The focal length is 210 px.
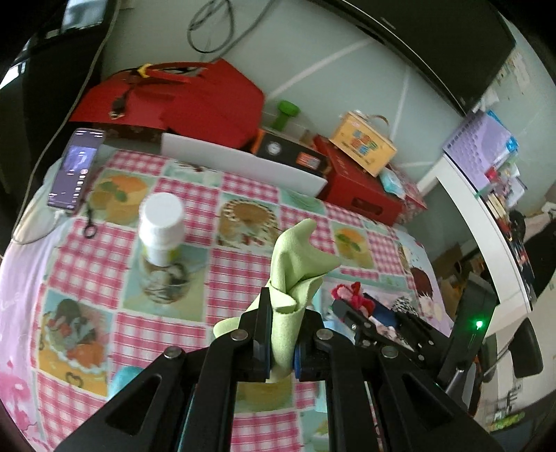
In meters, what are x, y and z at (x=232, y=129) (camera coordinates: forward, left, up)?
(0.394, 0.092, 0.227)

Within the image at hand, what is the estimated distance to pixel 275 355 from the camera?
77mm

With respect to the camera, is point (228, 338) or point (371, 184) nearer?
point (228, 338)

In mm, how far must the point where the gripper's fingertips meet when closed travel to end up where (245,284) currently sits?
187

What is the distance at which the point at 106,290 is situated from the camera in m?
0.209

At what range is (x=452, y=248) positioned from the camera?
136.7cm

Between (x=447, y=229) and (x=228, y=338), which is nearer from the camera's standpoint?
(x=228, y=338)

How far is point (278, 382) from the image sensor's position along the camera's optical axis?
0.788ft

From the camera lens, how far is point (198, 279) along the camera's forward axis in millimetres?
282

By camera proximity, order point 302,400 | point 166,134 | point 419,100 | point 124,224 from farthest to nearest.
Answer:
1. point 419,100
2. point 166,134
3. point 124,224
4. point 302,400

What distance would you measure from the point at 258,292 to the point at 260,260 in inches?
2.16

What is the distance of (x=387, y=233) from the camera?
1.878 ft

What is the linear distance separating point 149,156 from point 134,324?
321 mm

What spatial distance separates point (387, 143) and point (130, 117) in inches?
28.01

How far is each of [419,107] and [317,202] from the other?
62.9 cm

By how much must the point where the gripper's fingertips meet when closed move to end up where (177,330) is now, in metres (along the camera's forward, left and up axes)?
(0.100, 0.124, -0.080)

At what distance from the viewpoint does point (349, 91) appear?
0.566m

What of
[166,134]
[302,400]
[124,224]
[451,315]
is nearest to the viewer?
[302,400]

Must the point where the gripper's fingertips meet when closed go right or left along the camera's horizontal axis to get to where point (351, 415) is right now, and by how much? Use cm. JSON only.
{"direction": "right", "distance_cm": 2.0}

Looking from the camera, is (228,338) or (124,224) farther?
(124,224)

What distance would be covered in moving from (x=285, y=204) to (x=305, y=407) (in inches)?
14.66

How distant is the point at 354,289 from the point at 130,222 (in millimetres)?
326

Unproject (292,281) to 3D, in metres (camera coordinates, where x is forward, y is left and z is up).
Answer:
(0.101, -0.007, -0.021)

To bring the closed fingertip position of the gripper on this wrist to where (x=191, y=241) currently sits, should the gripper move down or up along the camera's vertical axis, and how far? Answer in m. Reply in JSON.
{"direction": "up", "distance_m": 0.031}

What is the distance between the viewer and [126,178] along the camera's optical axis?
30.3cm

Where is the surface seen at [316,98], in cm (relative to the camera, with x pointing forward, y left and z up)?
(59.6, -13.2, 47.1)

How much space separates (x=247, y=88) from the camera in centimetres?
48.6
